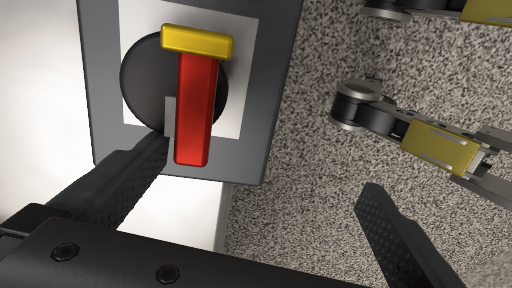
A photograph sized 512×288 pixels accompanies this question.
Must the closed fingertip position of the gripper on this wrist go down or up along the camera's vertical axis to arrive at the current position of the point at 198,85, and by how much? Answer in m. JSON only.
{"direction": "up", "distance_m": 0.040}

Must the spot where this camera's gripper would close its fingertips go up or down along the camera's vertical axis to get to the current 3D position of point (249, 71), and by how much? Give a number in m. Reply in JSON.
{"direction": "up", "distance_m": 0.059}

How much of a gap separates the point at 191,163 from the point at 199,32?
5.7 centimetres

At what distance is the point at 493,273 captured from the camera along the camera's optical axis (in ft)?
5.324

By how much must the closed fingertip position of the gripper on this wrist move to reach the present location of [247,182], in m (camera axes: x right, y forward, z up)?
(-0.012, 0.043, -0.012)

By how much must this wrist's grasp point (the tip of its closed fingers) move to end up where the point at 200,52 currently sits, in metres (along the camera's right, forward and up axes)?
(-0.026, -0.055, 0.049)

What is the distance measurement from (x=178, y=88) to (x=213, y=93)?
0.046ft

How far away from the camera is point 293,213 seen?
4.406 feet

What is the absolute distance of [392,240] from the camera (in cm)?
11.5

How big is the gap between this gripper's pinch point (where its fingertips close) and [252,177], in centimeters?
4.3

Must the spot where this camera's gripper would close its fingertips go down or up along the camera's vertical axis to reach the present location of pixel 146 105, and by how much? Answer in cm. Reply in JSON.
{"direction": "up", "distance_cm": 3.5}

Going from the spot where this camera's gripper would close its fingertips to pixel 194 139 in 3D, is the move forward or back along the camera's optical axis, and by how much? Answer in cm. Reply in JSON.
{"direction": "back", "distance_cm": 3.4}

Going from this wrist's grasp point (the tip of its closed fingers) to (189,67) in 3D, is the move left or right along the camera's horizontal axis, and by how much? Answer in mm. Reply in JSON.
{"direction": "left", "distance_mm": 31}

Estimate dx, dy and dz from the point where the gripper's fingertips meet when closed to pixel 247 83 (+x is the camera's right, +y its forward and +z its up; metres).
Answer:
(-0.011, 0.010, 0.053)

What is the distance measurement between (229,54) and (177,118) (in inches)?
1.42

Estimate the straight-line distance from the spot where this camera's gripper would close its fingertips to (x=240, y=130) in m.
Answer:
0.038

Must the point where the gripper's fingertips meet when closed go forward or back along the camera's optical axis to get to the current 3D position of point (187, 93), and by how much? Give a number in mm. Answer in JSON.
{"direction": "back", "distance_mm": 43}

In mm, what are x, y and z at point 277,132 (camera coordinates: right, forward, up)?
(91, 1139, 49)

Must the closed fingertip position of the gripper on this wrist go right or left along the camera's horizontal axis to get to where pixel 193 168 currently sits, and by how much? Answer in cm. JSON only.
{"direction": "left", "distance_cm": 4.9}

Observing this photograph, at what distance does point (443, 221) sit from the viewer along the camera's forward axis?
141.2cm
